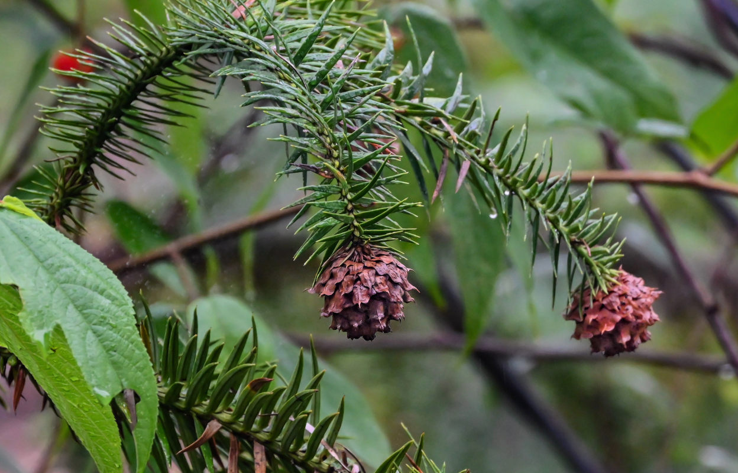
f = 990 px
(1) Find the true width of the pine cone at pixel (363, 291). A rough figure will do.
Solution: Maybe 1 inch.
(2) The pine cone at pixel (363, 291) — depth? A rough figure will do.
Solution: The pine cone at pixel (363, 291) sits about 11 inches away.
